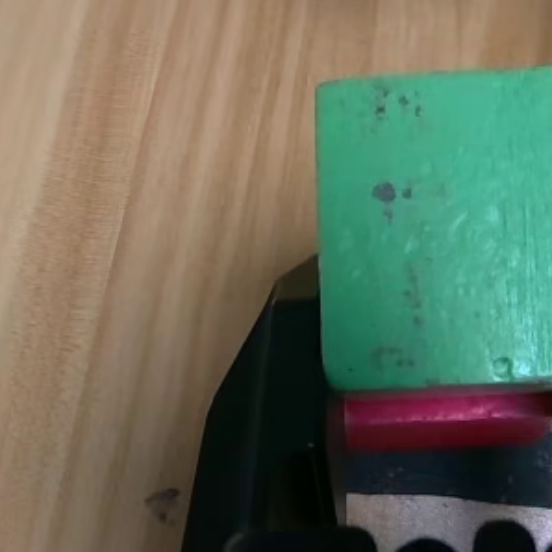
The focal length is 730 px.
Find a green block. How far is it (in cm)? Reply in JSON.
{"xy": [488, 258], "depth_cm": 8.6}
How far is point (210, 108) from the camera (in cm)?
19.4
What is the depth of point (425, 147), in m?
0.09
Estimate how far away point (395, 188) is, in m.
0.09
